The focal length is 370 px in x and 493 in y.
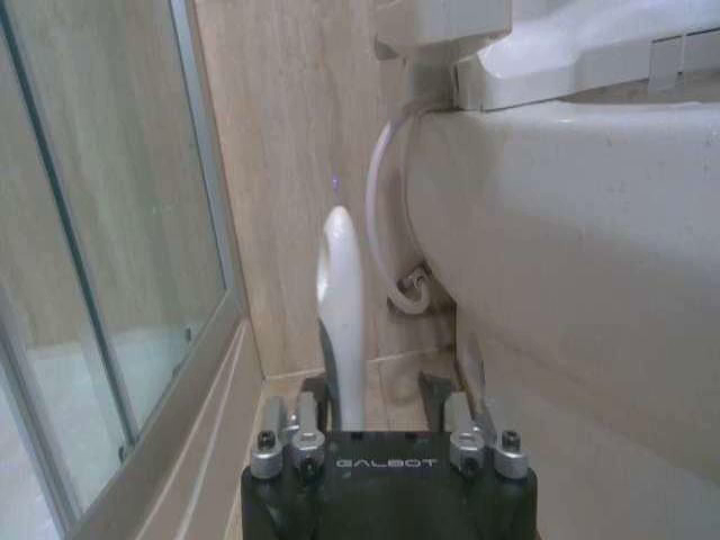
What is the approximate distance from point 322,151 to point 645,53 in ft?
1.550

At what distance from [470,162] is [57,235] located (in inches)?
15.75

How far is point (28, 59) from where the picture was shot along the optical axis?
0.344 meters

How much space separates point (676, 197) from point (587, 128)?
60 mm

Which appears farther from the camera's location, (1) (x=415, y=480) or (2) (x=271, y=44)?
(2) (x=271, y=44)

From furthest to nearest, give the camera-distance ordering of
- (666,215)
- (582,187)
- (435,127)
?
(435,127), (582,187), (666,215)

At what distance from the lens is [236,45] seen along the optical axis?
63.2 centimetres

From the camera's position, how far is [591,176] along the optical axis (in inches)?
9.12

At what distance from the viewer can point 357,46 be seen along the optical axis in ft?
2.113

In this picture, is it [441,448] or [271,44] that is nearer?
[441,448]

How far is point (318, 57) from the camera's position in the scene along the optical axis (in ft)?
2.115

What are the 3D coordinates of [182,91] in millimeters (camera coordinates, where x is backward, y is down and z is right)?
(-631, -242, -313)

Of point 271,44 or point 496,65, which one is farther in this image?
point 271,44

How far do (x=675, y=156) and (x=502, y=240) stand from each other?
0.132 meters

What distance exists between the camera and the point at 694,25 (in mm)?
369

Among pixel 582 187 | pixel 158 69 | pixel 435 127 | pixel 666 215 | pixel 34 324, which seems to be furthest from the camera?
pixel 158 69

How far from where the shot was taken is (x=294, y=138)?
667mm

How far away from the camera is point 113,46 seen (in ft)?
1.545

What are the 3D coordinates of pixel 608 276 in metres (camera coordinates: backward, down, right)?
(-0.230, -0.001, 0.155)

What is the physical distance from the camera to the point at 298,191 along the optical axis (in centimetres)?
68.5

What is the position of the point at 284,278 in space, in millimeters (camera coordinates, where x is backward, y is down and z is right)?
(-713, 1, -154)

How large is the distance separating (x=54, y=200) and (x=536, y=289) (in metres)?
0.447

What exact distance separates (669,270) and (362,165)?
0.537 meters
